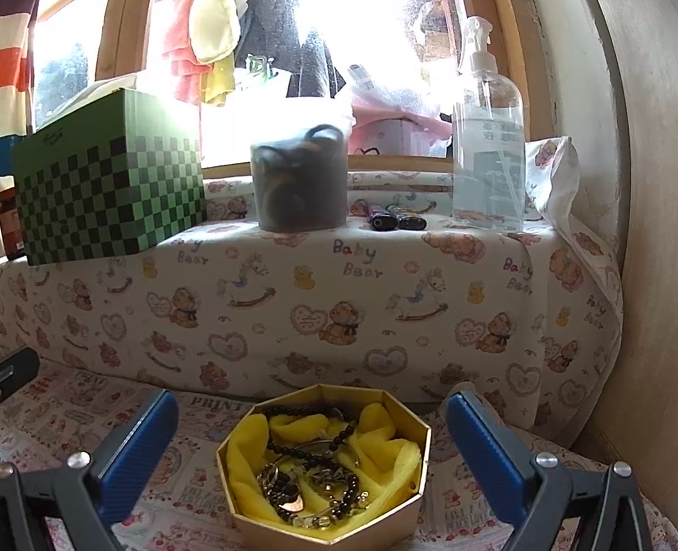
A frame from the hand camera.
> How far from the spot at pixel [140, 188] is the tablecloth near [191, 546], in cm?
24.8 centimetres
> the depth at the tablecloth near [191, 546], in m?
0.115 metres
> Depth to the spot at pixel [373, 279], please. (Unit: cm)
22.9 centimetres
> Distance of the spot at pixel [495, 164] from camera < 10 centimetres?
no
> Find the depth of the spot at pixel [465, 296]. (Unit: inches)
9.0 inches
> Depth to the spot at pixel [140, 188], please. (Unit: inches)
7.9 inches
